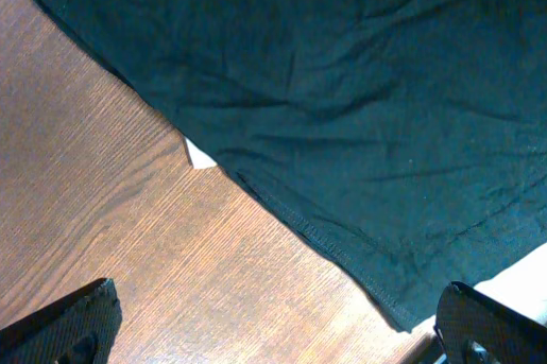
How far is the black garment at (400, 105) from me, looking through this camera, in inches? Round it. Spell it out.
twelve inches
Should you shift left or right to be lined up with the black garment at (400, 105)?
right
